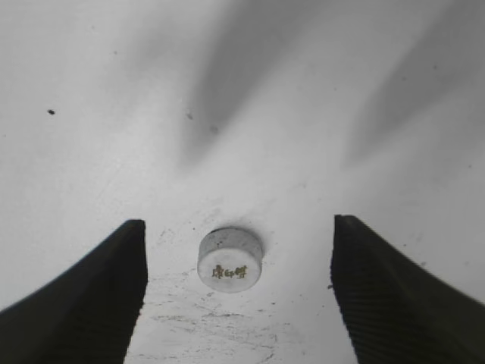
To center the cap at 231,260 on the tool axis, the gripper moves 0.4 cm to the left and 3.1 cm down.
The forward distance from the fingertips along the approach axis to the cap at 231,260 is 3.2 cm.
